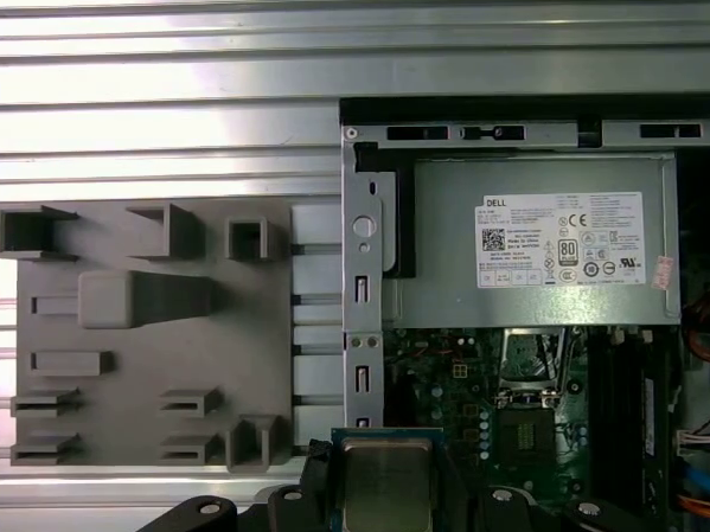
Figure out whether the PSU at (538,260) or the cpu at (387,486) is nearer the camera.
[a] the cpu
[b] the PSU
[a]
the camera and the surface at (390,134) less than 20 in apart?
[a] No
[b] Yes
[b]
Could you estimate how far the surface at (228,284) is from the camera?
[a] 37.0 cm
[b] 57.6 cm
[a]
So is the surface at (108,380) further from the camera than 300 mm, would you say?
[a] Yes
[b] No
[a]
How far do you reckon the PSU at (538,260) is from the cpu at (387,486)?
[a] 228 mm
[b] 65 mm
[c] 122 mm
[c]
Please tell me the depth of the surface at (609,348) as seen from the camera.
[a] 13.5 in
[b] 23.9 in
[a]
